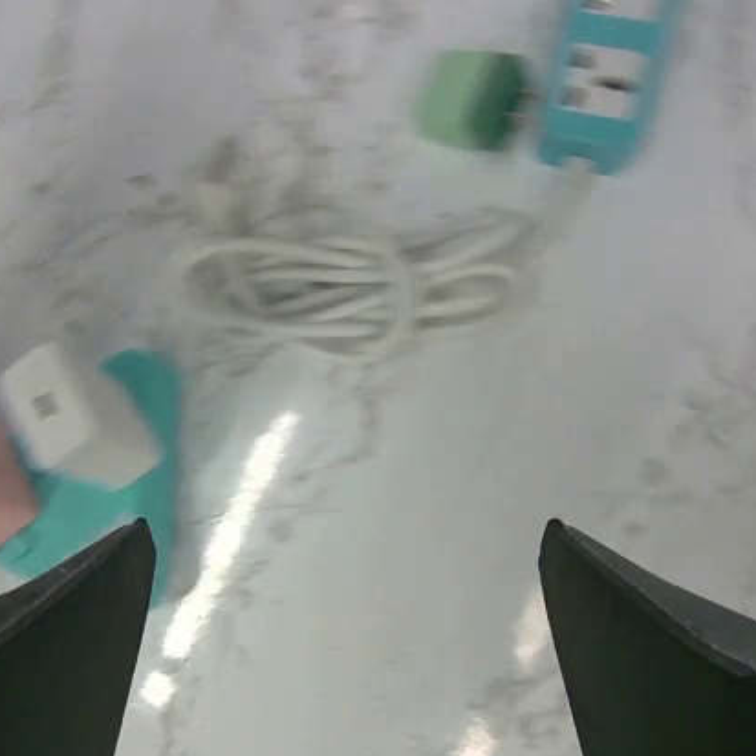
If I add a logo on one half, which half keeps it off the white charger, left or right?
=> right
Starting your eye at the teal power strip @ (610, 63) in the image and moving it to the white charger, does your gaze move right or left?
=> left
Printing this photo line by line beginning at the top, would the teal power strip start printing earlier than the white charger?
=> yes
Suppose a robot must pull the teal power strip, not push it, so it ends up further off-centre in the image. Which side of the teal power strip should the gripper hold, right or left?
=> right
